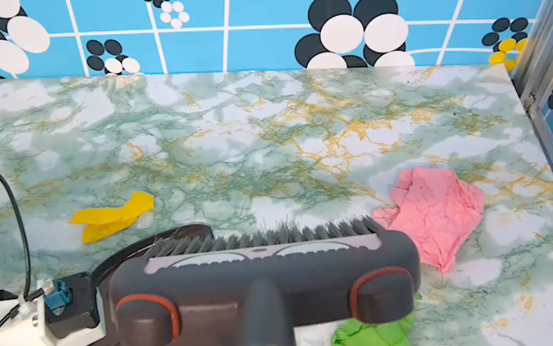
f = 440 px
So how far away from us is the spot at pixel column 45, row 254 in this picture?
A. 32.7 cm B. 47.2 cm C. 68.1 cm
B
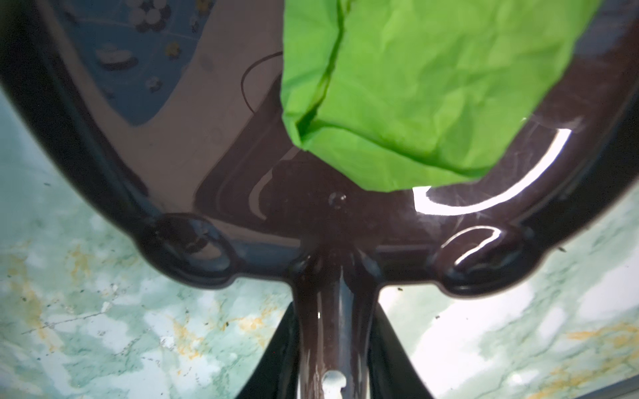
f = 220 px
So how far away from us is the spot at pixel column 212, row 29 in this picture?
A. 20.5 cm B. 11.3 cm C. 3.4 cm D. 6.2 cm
D
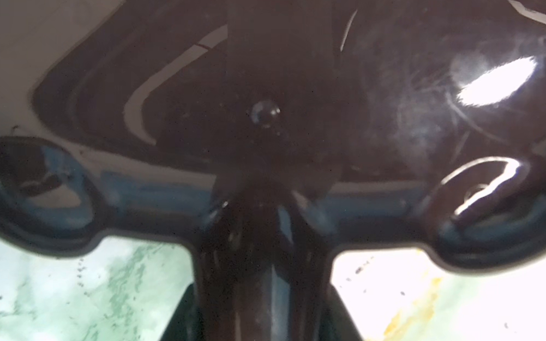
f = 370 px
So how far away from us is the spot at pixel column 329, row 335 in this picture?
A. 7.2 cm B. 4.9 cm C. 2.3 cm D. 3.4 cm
A
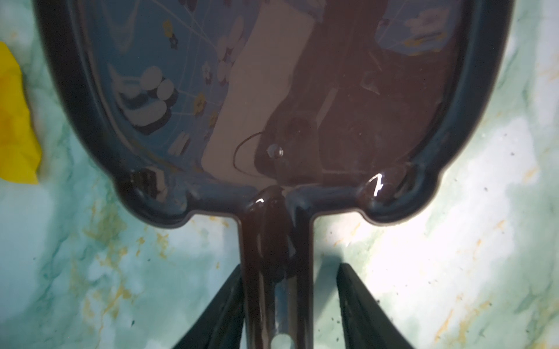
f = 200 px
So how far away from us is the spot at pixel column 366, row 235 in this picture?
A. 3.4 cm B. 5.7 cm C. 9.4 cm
C
